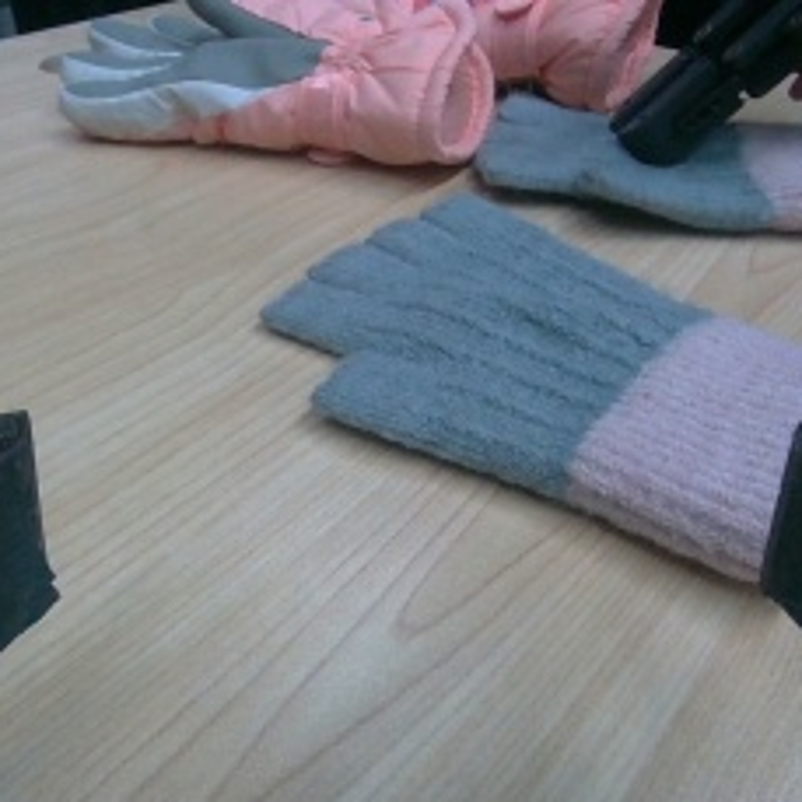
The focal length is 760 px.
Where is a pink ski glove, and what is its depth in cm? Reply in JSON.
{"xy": [355, 78], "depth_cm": 29.8}
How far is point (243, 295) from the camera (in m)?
0.244
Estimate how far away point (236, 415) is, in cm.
19.9
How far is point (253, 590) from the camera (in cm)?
15.6
